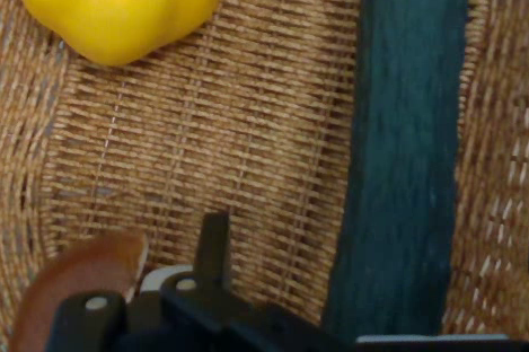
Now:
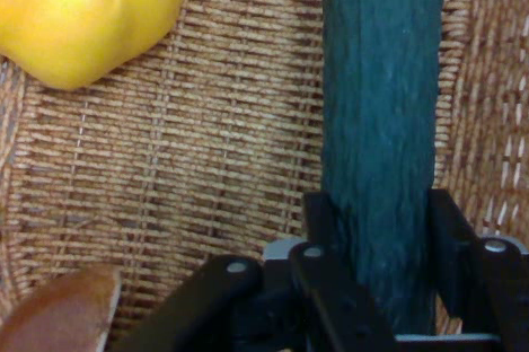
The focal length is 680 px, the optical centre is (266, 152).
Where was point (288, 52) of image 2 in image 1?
[315, 48]
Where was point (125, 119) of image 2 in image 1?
[159, 100]
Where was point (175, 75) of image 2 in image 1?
[208, 62]
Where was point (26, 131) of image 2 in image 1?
[65, 105]
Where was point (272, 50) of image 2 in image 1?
[300, 45]
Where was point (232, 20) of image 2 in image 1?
[265, 15]
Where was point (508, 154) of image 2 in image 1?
[515, 154]
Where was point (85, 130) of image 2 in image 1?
[120, 108]
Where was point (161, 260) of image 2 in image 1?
[183, 233]
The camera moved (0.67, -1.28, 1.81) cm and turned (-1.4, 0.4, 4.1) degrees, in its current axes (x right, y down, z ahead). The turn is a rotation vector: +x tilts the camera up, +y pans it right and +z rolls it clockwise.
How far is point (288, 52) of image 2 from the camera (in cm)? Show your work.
Match in image 1: (315, 48)
Lens distortion: small
Without the rotation = (315, 48) rotated by (1.4, -0.4, -4.1) degrees = (302, 28)
Disparity in y = 28 - 52 = -24 px
Pixels from centre = 28 - 152 = -124 px
Depth = (focal length * move down - pixels from centre * move ahead) / disparity = (680 * (-1.28) - (-124) * 1.81) / (-24) = (-870.4 - (-224.44)) / (-24) = -645.96 / (-24) = 26.9 cm
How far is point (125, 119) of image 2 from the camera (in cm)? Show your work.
Match in image 1: (159, 100)
Lens distortion: small
Without the rotation = (159, 100) rotated by (1.4, -0.4, -4.1) degrees = (150, 91)
Disparity in y = 91 - 119 = -28 px
Pixels from centre = 91 - 152 = -61 px
Depth = (focal length * move down - pixels from centre * move ahead) / disparity = (680 * (-1.28) - (-61) * 1.81) / (-28) = (-870.4 - (-110.41)) / (-28) = -759.99 / (-28) = 27.1 cm
